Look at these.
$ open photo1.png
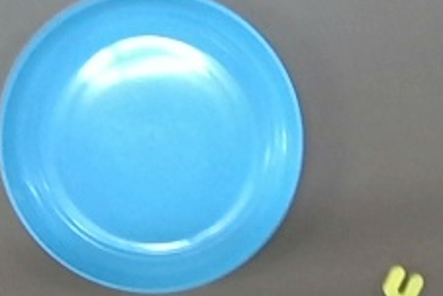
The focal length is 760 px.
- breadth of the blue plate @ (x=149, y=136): 198 millimetres.
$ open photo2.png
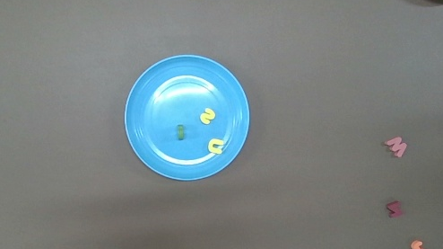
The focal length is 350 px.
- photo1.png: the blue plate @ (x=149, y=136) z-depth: 511 millimetres.
